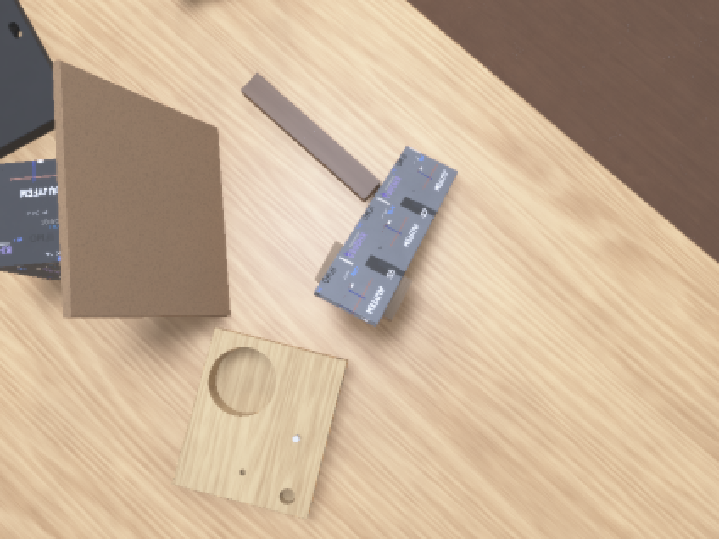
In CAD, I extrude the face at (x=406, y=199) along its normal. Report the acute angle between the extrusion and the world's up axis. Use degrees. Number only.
29
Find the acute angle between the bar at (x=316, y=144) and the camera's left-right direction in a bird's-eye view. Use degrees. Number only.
42
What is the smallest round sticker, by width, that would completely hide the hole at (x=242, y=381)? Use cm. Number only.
5.0
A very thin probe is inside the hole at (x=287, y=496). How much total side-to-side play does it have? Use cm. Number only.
1.1
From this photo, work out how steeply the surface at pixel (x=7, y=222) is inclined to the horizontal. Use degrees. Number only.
0
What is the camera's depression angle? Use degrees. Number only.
83
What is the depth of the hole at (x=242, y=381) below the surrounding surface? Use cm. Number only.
2.2
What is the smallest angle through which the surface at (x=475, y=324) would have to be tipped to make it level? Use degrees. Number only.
0
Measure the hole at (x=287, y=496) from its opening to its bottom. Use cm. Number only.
1.2
